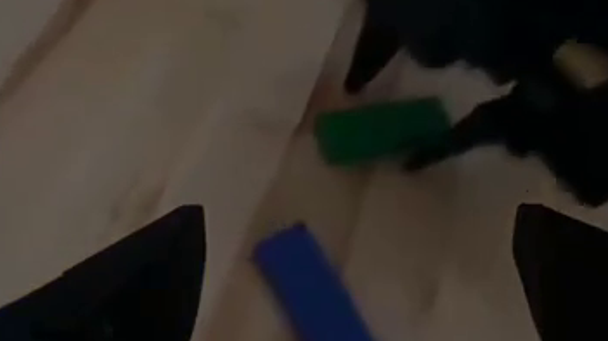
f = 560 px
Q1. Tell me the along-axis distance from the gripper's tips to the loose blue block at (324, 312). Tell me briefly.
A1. 0.104 m more.

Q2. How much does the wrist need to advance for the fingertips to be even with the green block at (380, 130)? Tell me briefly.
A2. The green block at (380, 130): 0.197 m.

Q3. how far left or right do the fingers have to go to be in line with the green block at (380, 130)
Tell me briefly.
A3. Just about 0.028 m right.

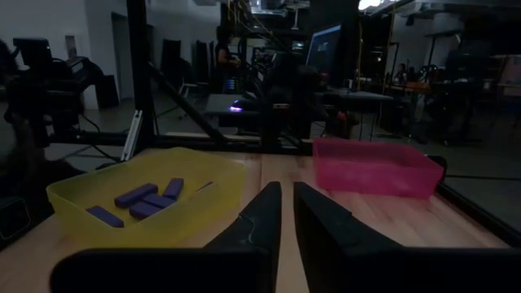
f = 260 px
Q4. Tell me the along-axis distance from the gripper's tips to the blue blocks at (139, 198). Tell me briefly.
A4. 0.305 m more.

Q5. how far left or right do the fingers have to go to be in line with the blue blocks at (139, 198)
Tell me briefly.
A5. Just about 0.228 m left.

